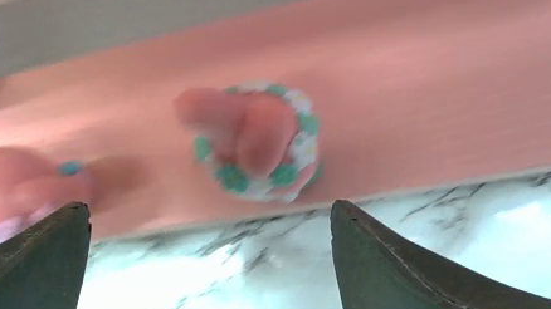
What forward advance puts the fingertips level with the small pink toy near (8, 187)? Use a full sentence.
Looking down the gripper's axis, the fingertips are behind the small pink toy near (8, 187) by 2.6 cm.
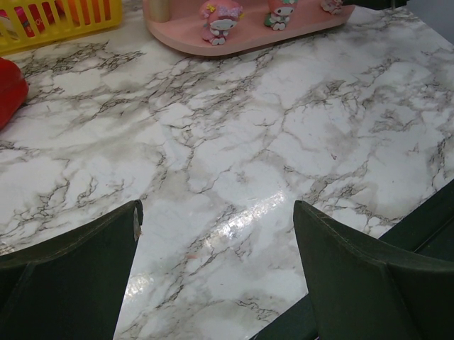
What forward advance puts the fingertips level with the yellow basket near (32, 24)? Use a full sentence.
Looking down the gripper's axis, the fingertips are behind the yellow basket near (32, 24) by 28.0 cm.
